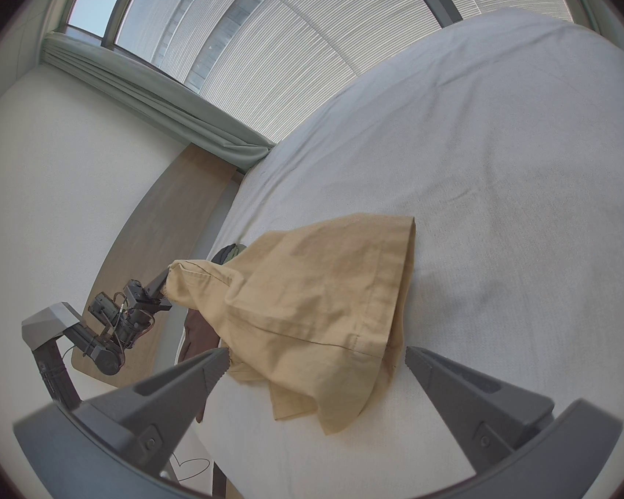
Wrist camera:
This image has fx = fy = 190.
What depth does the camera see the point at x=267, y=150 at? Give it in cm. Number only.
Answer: 115.7
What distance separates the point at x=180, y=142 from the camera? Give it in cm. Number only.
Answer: 107.9
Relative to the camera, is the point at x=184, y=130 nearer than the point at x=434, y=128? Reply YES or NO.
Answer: NO
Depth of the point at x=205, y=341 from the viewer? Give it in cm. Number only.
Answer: 42.6
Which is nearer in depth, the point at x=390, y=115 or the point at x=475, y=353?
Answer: point at x=475, y=353
